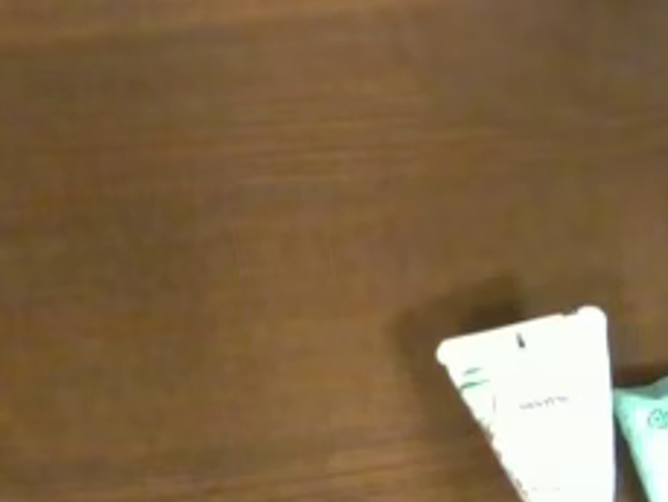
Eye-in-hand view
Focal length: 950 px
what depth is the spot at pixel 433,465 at 46.9 centimetres
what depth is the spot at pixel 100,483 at 45.8 centimetres
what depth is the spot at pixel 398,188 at 51.2 centimetres
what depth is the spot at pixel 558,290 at 49.9 centimetres
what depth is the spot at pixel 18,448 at 46.1 centimetres
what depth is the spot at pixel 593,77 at 53.8 centimetres
